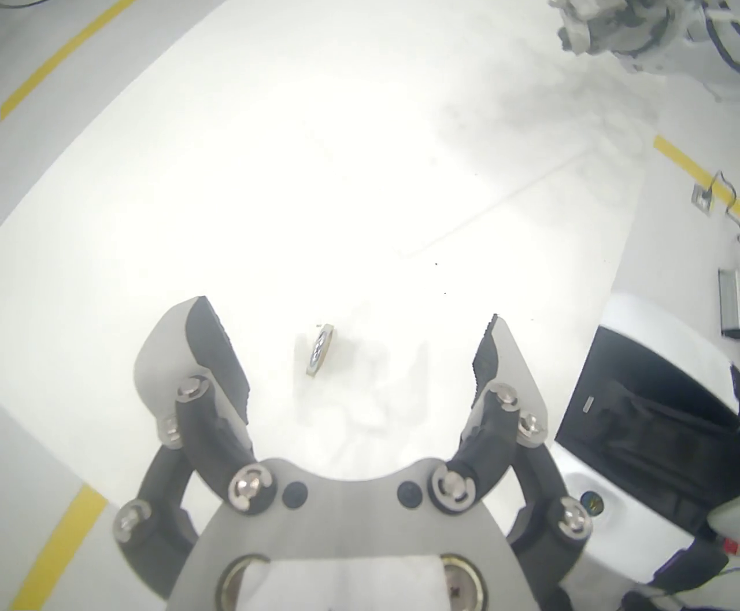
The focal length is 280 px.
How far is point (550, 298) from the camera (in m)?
0.288
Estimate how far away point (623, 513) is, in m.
0.488
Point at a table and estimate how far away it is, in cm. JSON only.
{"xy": [288, 172], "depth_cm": 28.8}
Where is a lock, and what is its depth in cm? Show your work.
Pixel: (320, 349)
Edge pixels: (309, 375), (329, 324)
Size in pixels = √((329 − 309)² + (375 − 324)²) = 55 px
Physical size ≈ 5.0 cm
Distance from the camera = focal length × physical size / size in pixels = 280 × 5.0 / 55 = 25.5 cm
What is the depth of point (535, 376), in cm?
27.3
